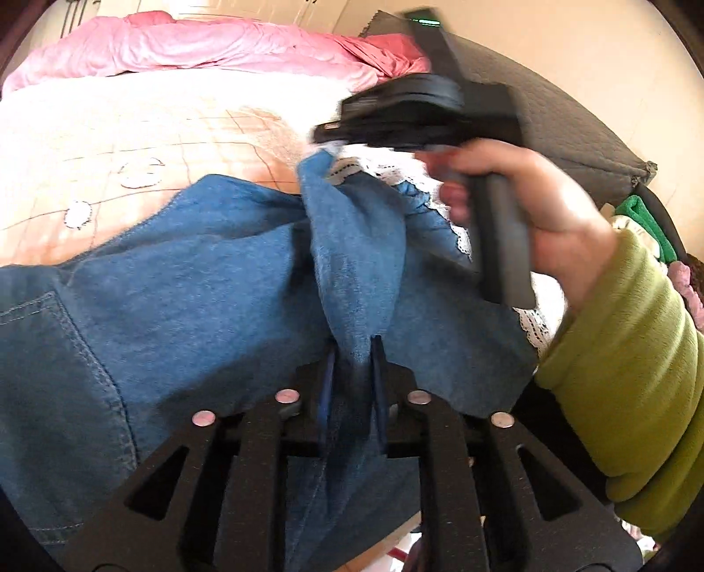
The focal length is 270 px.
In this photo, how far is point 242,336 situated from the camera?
11.5 cm

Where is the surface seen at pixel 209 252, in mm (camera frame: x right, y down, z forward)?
(-73, -15, 124)

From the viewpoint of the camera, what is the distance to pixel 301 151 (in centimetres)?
28.5

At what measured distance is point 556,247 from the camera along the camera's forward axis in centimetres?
13.8

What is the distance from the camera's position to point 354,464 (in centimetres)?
9.7

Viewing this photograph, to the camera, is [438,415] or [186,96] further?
[186,96]

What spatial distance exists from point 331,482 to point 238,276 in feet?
0.341

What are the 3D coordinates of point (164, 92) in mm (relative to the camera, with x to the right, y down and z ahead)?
(-312, -313, 283)

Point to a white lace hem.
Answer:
[458, 233]

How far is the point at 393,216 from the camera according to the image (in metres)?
0.184

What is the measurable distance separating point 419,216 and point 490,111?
0.400 ft

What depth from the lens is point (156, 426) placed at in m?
0.075

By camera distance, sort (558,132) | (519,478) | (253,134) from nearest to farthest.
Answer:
(519,478)
(253,134)
(558,132)

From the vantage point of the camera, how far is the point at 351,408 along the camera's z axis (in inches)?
4.17

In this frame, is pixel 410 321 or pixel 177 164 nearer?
pixel 410 321

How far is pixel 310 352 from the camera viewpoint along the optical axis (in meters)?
0.124

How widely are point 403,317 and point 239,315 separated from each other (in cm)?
9.1

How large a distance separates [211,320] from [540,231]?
0.195 m
